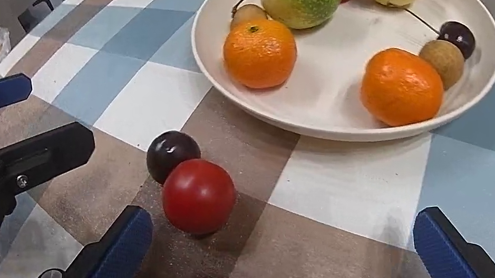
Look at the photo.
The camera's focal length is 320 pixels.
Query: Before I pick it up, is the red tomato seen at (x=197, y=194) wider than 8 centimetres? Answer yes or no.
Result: no
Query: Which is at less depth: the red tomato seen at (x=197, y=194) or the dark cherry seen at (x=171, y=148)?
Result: red tomato
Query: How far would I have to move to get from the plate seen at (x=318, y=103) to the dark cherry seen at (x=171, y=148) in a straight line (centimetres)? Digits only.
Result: 9.1
